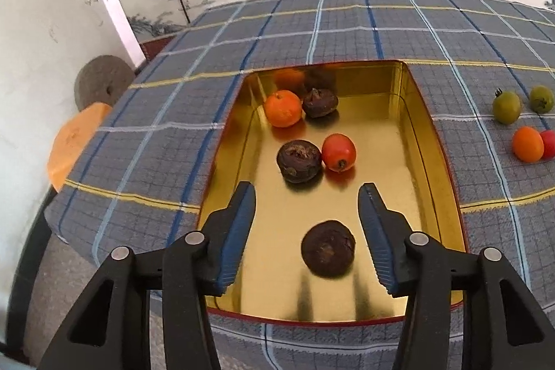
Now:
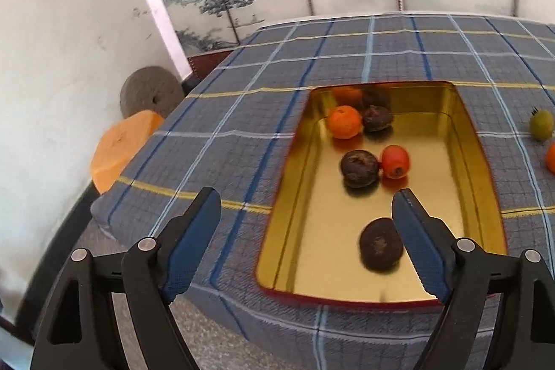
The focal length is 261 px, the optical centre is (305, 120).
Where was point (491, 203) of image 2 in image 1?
[449, 197]
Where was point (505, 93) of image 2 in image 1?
[464, 72]
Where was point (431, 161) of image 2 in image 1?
[384, 149]
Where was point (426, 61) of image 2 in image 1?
[378, 38]
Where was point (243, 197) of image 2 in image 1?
[180, 196]
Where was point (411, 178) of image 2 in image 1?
[359, 169]
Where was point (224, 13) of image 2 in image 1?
out of view
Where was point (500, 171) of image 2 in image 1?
[460, 159]
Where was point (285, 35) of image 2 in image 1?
[230, 15]
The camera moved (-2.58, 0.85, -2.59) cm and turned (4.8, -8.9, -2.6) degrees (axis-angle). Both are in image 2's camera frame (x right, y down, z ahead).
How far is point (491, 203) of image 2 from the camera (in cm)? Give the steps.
Match in image 1: (449, 197)
Lens distortion: too large to triangulate
Depth by eye ≈ 15.7 cm
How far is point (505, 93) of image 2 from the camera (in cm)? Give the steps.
Match in image 1: (464, 72)
Lens distortion: too large to triangulate
Depth by eye ≈ 30.0 cm
